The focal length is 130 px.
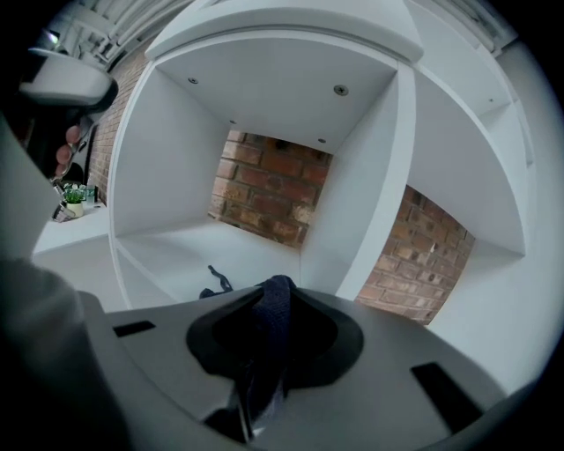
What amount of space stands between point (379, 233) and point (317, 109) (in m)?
0.163

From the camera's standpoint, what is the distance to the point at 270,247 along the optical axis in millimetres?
275

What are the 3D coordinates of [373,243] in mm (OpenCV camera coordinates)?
(52, 12, 66)

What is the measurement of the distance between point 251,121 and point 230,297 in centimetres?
27.7

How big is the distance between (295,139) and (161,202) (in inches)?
10.84

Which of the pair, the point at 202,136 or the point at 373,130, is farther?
the point at 202,136

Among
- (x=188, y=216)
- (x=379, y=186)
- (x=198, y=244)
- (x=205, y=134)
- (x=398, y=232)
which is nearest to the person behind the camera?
(x=379, y=186)

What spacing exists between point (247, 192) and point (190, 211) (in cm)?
17.2

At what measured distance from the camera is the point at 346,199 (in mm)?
110

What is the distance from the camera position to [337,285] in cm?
7.8

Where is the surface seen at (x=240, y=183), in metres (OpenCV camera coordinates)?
(-0.122, -0.117, 0.380)

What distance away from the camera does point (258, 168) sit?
0.364 metres

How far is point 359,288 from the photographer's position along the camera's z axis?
0.071 m

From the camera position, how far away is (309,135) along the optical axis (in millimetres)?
209

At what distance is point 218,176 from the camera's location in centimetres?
38.7

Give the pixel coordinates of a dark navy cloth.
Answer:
(270, 321)

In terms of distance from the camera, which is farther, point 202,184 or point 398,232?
point 398,232

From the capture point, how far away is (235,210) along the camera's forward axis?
399 mm
